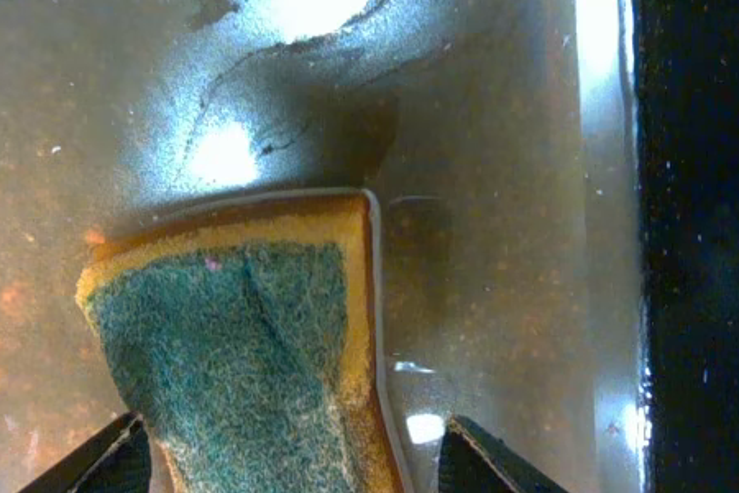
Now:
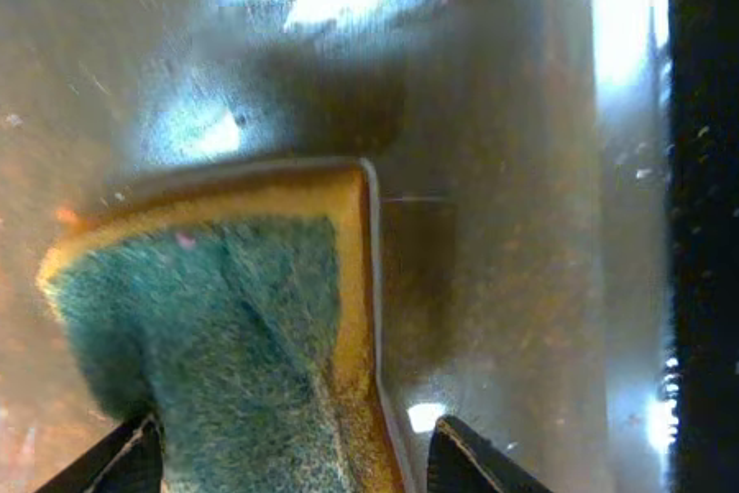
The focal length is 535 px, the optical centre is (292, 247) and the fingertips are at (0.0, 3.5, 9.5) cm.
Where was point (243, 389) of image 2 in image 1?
[261, 396]
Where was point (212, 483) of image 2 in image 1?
[232, 481]
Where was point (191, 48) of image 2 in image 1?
[219, 87]
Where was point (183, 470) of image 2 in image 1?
[203, 470]
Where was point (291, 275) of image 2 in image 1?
[305, 294]
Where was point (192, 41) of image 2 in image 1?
[221, 81]
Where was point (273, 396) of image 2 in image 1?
[286, 402]
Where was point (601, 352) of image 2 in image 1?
[585, 363]
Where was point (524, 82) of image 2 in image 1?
[514, 120]
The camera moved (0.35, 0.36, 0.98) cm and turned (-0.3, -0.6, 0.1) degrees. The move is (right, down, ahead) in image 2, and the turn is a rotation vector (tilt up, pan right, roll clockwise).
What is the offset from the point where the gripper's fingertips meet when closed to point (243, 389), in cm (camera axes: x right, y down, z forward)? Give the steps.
In image 1: (261, 396)
Lens distortion: small
With the camera's turn undone = (261, 396) rotated by (0.3, 0.6, -0.1) degrees = (267, 393)
Parallax in x = 267 - 243 = 24 px
Pixels from centre = 267 - 292 = -25 px
Depth = (focal length × move right - pixels from centre × move ahead) / parallax = (535 × 0.35 - (-25) × 0.98) / 24 = (187.25 - (-24.5)) / 24 = 211.75 / 24 = 8.8 cm
Right of the camera = (x - centre x) × depth / focal length = (243 - 292) × 8.8 / 535 = -0.8 cm
Down from the camera = (y - centre y) × depth / focal length = (389 - 247) × 8.8 / 535 = 2.3 cm
From the fingertips = (right, down, depth) - fingertips = (-0.8, 2.3, 8.8) - (0.0, 3.5, 9.5) = (-0.8, -1.2, -0.7) cm
Would closing now pinch that exact spot? maybe
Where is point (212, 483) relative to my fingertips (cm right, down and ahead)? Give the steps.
In image 1: (232, 481)
Lens distortion: small
With the camera's turn undone = (232, 481) rotated by (0.3, 0.6, -0.1) degrees = (238, 478)
Parallax in x = 238 - 212 = 26 px
Pixels from centre = 238 - 292 = -54 px
Depth = (focal length × move right - pixels from centre × move ahead) / parallax = (535 × 0.35 - (-54) × 0.98) / 26 = (187.25 - (-52.92)) / 26 = 240.17 / 26 = 9.2 cm
Right of the camera = (x - centre x) × depth / focal length = (212 - 292) × 9.2 / 535 = -1.4 cm
Down from the camera = (y - centre y) × depth / focal length = (483 - 247) × 9.2 / 535 = 4.1 cm
From the fingertips = (right, down, depth) - fingertips = (-1.4, 4.1, 9.2) - (0.0, 3.5, 9.5) = (-1.4, 0.6, -0.3) cm
Would closing now pinch that exact spot? yes
